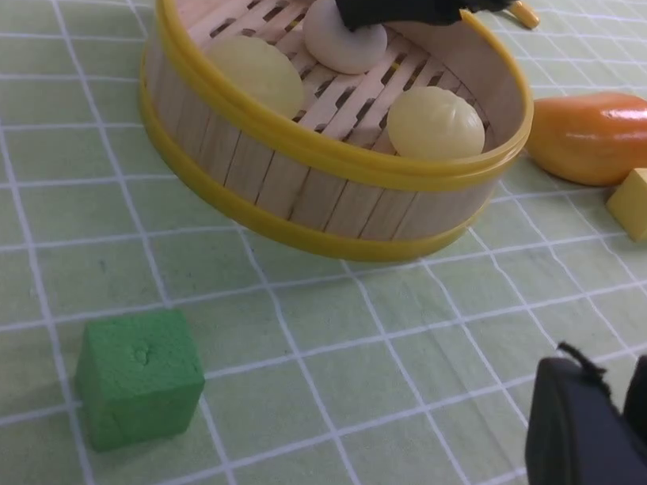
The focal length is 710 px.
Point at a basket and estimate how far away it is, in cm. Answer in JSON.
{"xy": [306, 177], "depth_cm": 33.1}
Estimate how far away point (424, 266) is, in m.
0.383
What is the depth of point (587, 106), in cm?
47.0
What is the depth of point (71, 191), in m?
0.335
